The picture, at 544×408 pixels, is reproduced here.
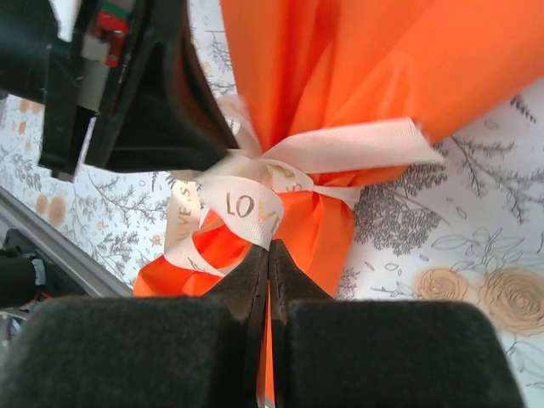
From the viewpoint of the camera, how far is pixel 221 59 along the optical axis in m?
0.33

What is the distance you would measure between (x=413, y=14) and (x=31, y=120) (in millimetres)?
548

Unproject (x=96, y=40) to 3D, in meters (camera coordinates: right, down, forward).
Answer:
(-0.055, -0.050, 0.102)

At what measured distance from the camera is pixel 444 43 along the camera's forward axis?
163mm

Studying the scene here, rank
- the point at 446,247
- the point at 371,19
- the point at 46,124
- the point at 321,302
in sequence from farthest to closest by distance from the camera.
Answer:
1. the point at 446,247
2. the point at 371,19
3. the point at 46,124
4. the point at 321,302

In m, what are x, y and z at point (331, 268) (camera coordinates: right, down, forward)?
(0.038, 0.043, 0.219)

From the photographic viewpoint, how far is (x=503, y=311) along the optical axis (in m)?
0.20

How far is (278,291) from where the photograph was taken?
86 millimetres

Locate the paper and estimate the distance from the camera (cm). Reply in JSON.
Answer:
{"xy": [382, 60], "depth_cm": 17.6}

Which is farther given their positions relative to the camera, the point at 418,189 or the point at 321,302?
the point at 418,189

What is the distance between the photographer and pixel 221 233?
0.752 ft

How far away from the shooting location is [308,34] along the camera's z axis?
238 millimetres

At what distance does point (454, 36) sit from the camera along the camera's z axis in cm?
16.1

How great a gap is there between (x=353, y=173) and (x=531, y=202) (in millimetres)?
108

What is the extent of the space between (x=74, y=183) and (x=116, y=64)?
375 mm

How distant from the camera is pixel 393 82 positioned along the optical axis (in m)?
0.17

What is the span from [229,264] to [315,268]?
0.06 m

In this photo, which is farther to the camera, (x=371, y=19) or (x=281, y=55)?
(x=281, y=55)
